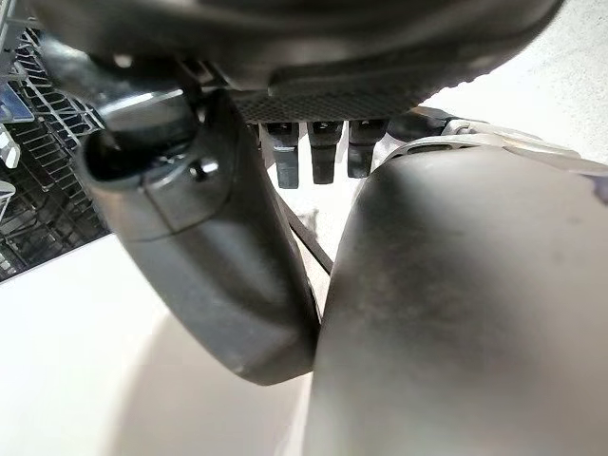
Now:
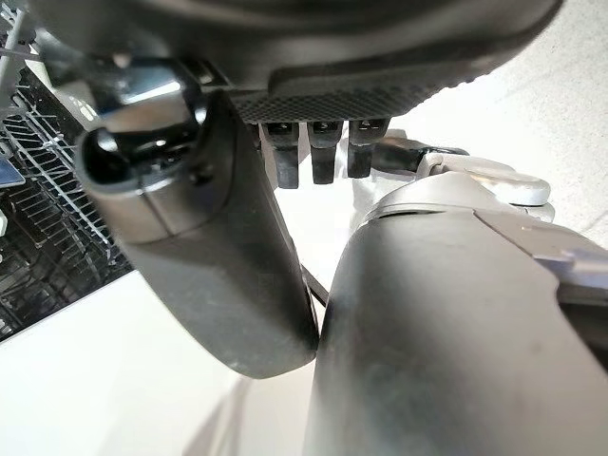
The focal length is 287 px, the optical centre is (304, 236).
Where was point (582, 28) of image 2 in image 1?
out of view
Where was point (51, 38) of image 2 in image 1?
on the gripper
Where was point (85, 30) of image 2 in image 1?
on the gripper
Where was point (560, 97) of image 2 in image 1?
[597, 75]
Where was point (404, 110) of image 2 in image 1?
on the gripper
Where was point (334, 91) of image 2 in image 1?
on the gripper
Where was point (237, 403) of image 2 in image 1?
hidden
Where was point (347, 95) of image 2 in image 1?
on the gripper
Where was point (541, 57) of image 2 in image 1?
[584, 29]
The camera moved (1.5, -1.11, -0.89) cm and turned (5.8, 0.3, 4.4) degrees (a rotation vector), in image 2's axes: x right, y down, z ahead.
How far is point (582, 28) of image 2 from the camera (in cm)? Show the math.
In image 1: out of view, so can't triangulate
Depth: about 52.4 cm
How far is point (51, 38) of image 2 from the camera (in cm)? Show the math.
In image 1: it moves with the camera, so can't triangulate
Depth: about 4.1 cm
